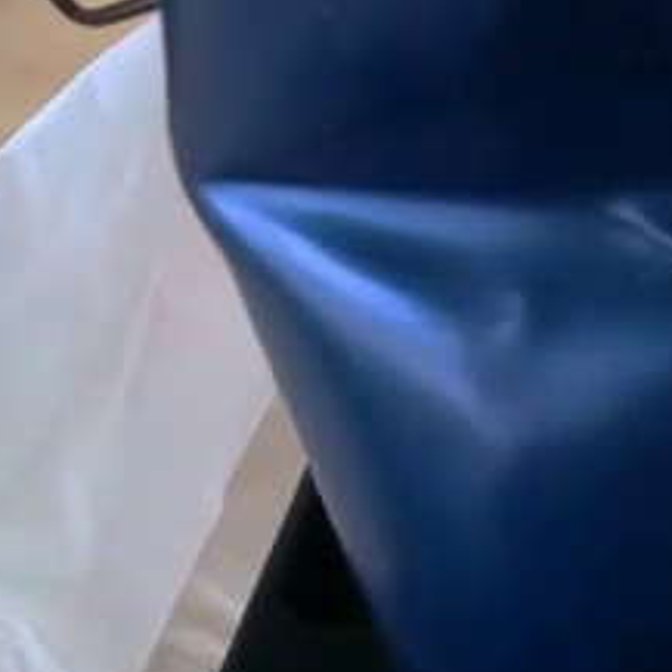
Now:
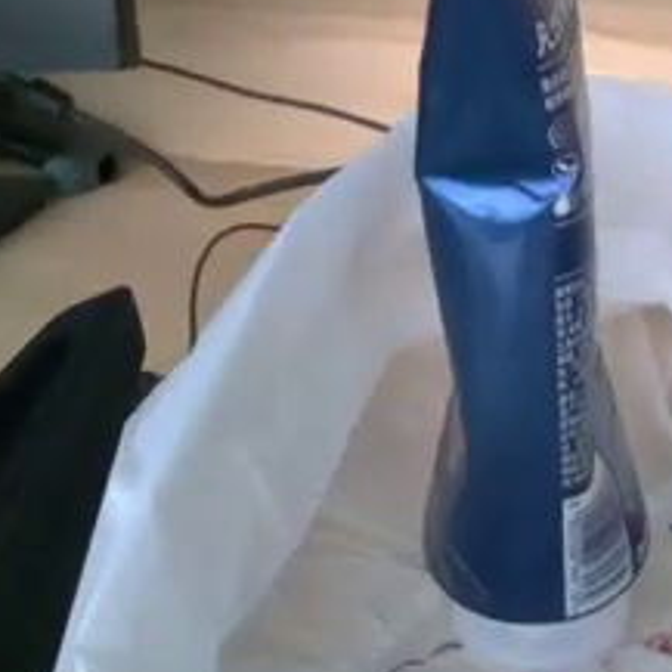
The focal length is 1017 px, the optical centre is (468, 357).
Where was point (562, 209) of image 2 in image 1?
moved
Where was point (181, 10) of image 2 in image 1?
out of view
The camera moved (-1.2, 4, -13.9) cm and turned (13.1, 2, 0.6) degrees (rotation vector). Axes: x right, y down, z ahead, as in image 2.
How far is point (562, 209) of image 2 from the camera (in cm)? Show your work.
In image 1: it moved, so can't triangulate
Estimated depth: about 16.6 cm
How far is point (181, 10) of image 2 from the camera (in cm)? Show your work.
In image 1: out of view, so can't triangulate
Estimated depth: about 54.7 cm
